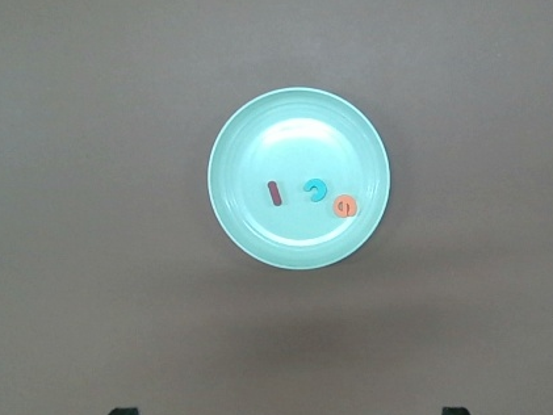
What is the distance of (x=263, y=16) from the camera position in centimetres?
56.0

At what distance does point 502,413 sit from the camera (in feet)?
1.913

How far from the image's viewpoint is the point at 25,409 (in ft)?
2.113

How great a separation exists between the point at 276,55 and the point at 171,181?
0.601 feet

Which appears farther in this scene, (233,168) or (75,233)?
(75,233)

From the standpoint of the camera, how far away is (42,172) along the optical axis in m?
0.606

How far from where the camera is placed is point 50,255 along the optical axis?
0.617 m

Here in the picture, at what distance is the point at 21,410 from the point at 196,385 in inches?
8.69

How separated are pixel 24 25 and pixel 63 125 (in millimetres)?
113

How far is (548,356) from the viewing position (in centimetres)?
57.0

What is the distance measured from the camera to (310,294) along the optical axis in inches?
23.26

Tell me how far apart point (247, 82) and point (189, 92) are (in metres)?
0.065

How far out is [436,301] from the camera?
0.577 meters

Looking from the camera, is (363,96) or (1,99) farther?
(1,99)

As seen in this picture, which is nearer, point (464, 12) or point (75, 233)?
point (464, 12)

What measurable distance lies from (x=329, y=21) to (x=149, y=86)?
21.0 centimetres

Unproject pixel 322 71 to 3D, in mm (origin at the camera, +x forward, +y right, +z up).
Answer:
(561, 51, 149)

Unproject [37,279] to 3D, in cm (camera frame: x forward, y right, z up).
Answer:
(62.2, -28.0, -8.5)

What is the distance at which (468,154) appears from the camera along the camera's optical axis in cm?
55.4

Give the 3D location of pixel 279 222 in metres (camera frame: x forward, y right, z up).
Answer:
(0.578, 0.004, -0.017)

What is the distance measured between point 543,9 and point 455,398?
0.454 meters
